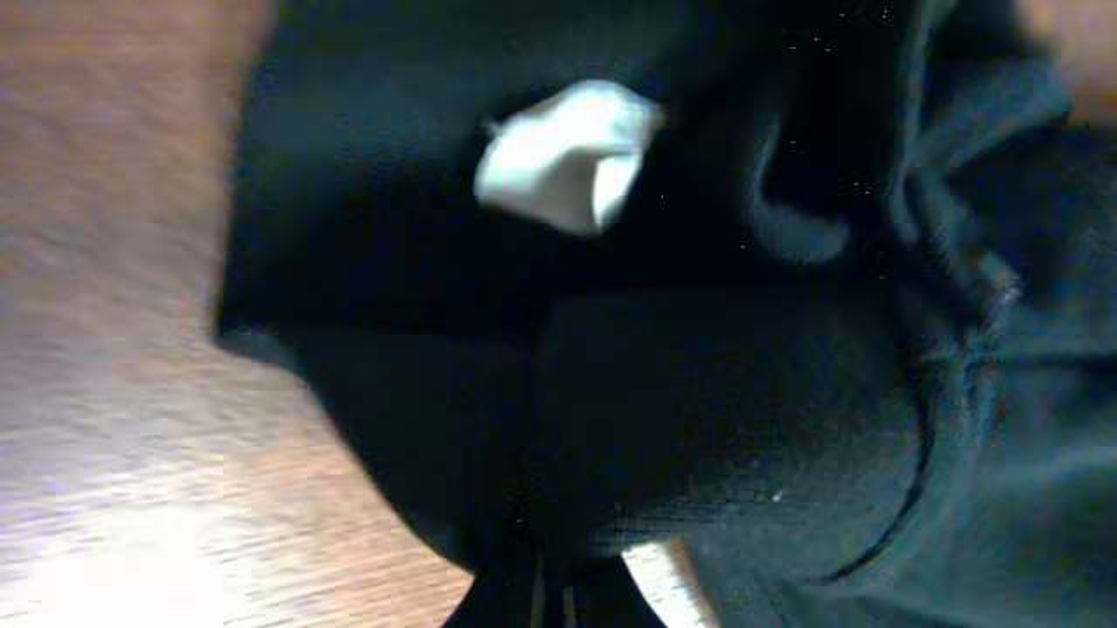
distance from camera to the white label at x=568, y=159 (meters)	0.11
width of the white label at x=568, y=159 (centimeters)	3
